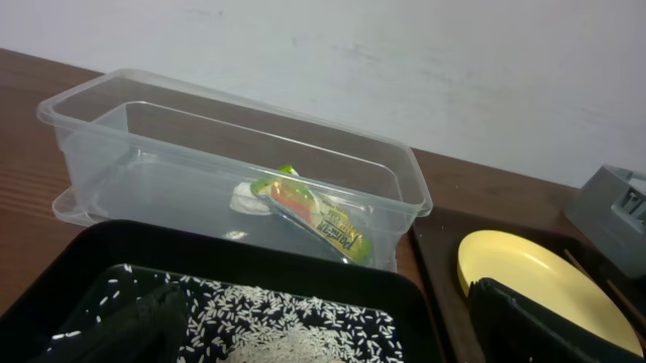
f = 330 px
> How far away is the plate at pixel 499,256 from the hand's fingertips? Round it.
Around 0.38 meters.
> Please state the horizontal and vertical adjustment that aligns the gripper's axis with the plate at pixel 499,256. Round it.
0.22 meters right and 0.19 meters down.
